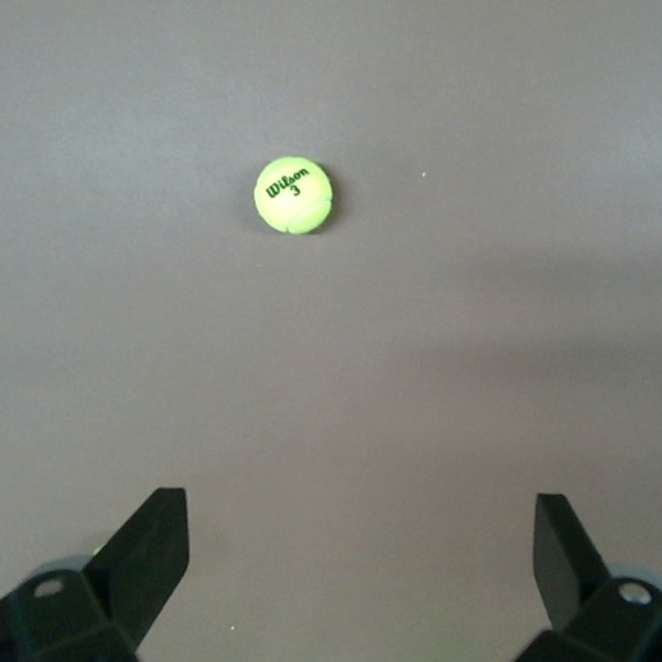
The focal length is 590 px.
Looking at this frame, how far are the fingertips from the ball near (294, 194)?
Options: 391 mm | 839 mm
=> 391 mm
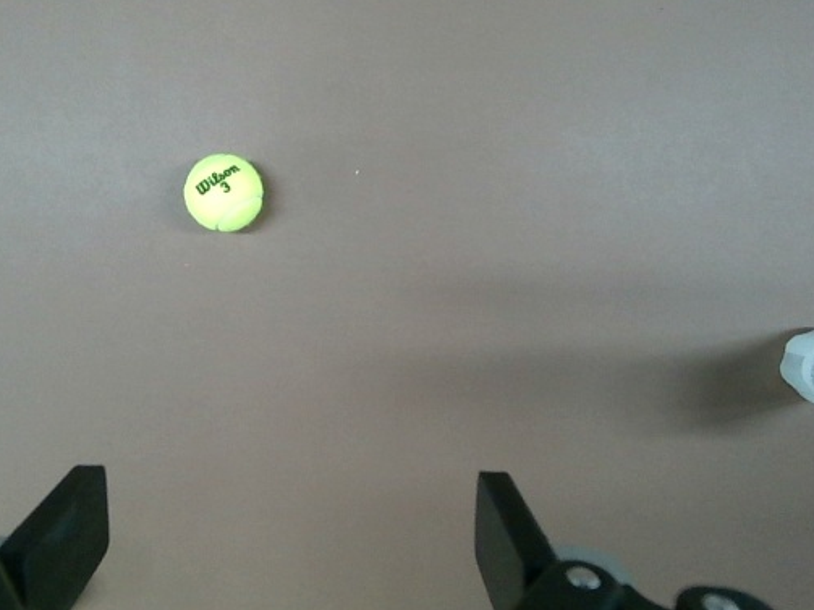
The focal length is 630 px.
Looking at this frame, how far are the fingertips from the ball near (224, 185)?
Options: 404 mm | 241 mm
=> 404 mm
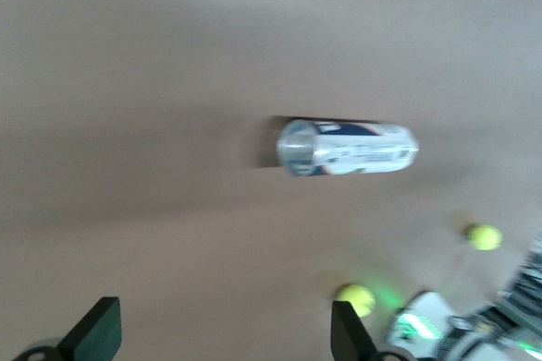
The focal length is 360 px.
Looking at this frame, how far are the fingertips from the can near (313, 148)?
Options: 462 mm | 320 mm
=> 320 mm
